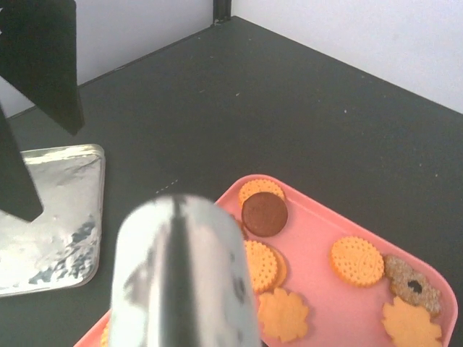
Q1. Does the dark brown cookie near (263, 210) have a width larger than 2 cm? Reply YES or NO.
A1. YES.

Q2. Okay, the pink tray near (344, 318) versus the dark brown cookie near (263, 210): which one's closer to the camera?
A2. The pink tray.

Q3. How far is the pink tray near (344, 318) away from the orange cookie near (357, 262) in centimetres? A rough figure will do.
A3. 5 cm.

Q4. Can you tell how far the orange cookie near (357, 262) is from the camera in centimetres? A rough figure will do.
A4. 28 cm.

